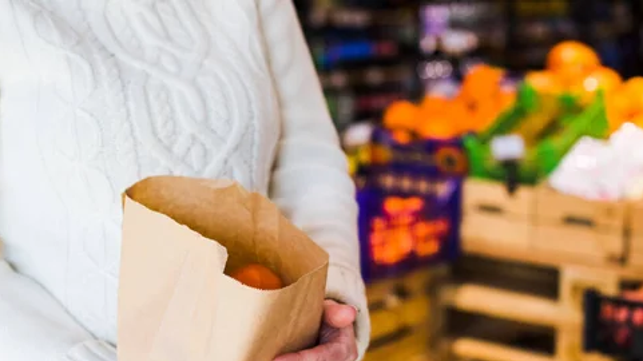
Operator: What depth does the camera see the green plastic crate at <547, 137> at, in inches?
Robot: The depth is 150.0 in.
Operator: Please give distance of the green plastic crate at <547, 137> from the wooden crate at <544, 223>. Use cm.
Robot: ~34.7 cm
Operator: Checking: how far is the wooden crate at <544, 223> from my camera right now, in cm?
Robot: I'd estimate 353.7 cm.
